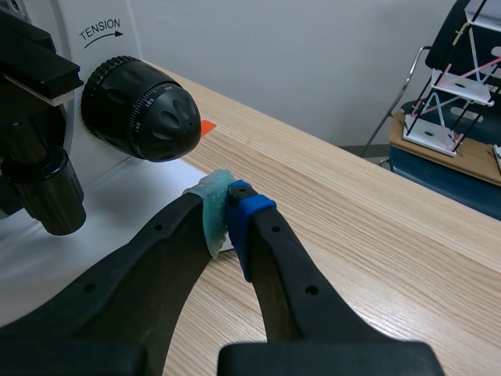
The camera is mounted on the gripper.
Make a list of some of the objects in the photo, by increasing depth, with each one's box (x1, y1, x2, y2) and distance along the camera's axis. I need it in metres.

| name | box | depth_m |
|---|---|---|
| white tension machine | [0, 0, 204, 326] | 0.191 |
| orange paper piece | [201, 120, 216, 137] | 0.392 |
| dark blue chair | [361, 0, 501, 157] | 0.872 |

